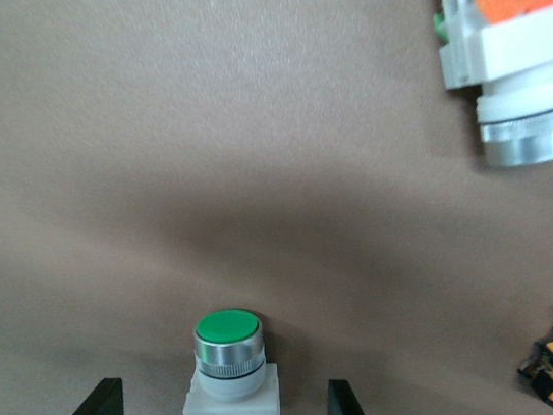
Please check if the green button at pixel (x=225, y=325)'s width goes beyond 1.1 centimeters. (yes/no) yes
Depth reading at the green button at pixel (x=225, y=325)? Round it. around 15 centimeters
